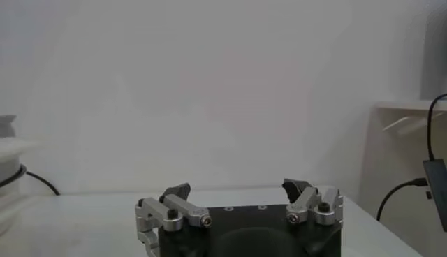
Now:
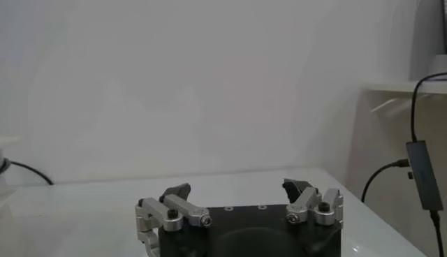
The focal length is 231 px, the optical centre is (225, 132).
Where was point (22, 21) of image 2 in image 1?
[46, 36]
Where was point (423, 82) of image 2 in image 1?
[438, 101]
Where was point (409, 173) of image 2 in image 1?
[427, 193]
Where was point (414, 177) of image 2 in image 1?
[433, 197]
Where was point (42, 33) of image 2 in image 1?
[64, 47]
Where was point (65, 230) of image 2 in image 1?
[72, 241]
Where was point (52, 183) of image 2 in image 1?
[59, 193]
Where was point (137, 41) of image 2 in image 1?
[153, 56]
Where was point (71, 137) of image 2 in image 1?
[82, 147]
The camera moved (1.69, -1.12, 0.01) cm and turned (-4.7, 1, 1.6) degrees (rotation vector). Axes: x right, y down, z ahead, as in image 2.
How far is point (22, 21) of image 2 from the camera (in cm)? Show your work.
In image 1: (46, 36)
Lens distortion: small
With the camera's turn undone = (46, 36) rotated by (4.7, -1, -1.6) degrees = (29, 17)
Parallax in x = 29 − 22 = 7 px, too small to triangulate
Depth ≈ 51.1 cm
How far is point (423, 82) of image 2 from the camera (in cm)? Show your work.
In image 1: (438, 101)
Lens distortion: small
With the camera's turn undone = (438, 101) rotated by (4.7, -1, -1.6) degrees = (433, 76)
Parallax in x = 433 − 423 = 10 px
Pixels from centre = 433 − 225 = 208 px
Depth = (focal length × move right − pixels from centre × move ahead) ÷ parallax = (231 × 1.69 − 208 × 0.01) ÷ 10 = (390.39 − 2.08) ÷ 10 = 388.31 ÷ 10 = 38.8 cm
